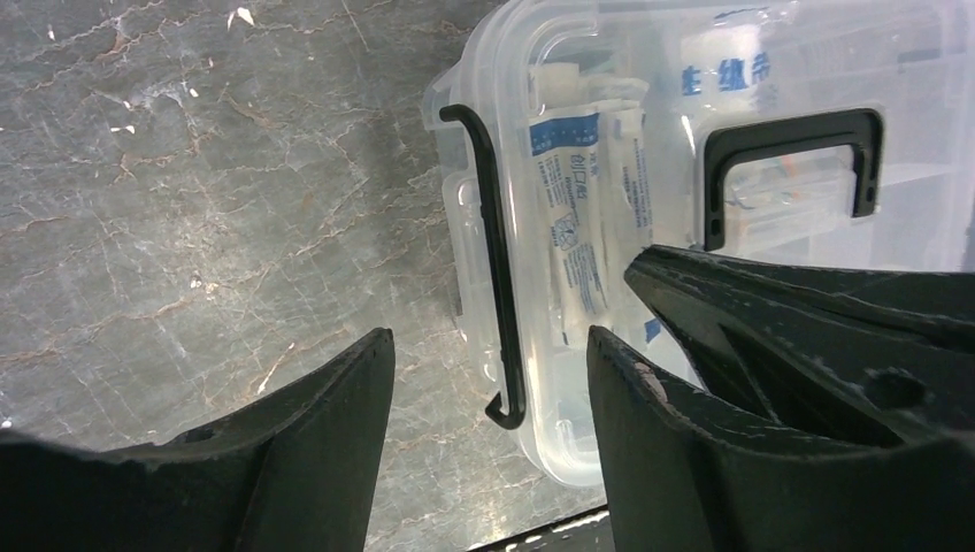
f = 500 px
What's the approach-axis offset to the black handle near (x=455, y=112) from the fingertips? 48 mm.
